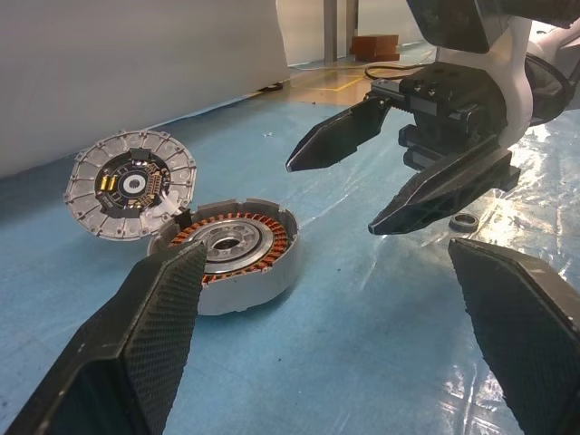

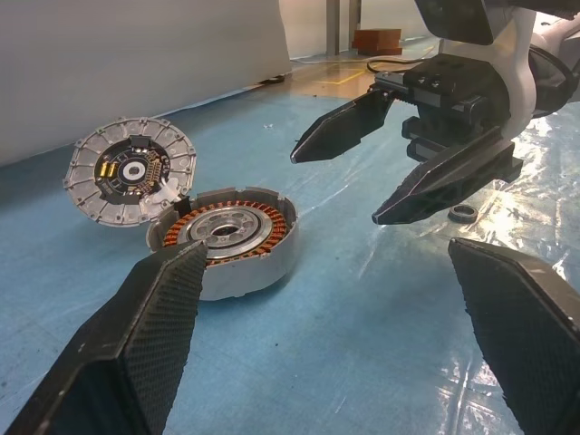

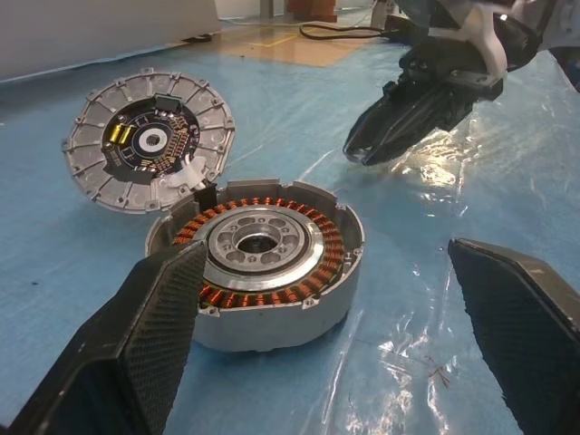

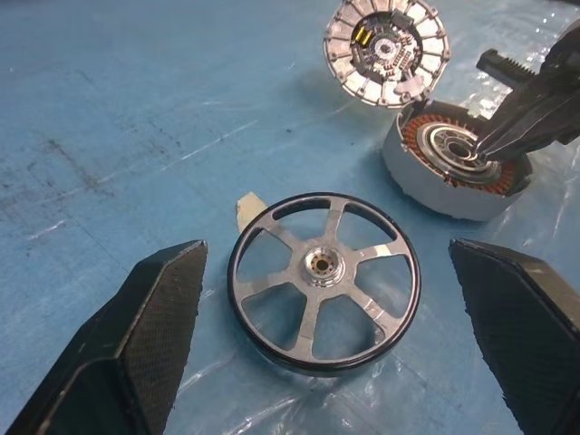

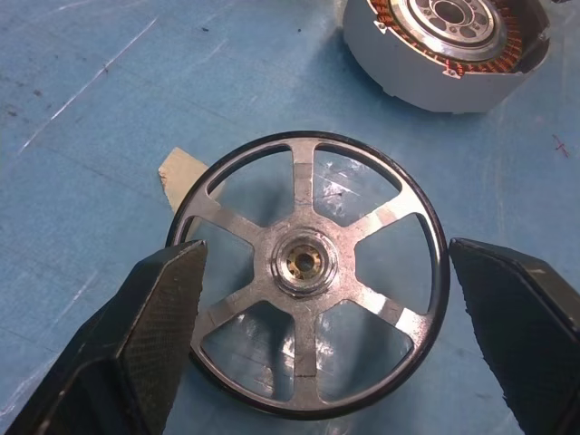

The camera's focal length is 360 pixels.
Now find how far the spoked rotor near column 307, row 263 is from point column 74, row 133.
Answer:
10.3 centimetres
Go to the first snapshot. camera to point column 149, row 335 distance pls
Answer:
6.8 centimetres
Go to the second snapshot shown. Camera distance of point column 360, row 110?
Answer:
21.4 centimetres
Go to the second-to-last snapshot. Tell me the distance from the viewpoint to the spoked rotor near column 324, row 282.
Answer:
15.3 centimetres
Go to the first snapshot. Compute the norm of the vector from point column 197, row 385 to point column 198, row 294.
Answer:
9.5 centimetres
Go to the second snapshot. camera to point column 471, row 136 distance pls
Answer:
18.3 centimetres
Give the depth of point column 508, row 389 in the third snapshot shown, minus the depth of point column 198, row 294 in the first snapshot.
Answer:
-2.1 centimetres
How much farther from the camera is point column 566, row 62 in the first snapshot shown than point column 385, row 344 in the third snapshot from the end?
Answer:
5.0 centimetres
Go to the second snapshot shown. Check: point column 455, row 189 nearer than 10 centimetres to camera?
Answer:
No
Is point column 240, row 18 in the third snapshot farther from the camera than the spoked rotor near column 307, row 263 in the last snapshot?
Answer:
Yes
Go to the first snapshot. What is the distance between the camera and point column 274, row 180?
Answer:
36.8 centimetres
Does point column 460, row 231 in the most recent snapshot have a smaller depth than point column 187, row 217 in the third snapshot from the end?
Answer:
Yes
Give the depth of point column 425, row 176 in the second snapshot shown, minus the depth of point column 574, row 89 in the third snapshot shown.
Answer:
-32.2 centimetres
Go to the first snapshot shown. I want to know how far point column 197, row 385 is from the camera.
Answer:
16.9 centimetres
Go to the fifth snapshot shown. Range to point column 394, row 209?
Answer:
10.6 centimetres
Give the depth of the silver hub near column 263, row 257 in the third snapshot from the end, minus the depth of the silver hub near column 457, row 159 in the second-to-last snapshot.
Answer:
-7.2 centimetres
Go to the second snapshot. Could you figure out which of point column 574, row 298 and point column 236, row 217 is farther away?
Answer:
Point column 236, row 217
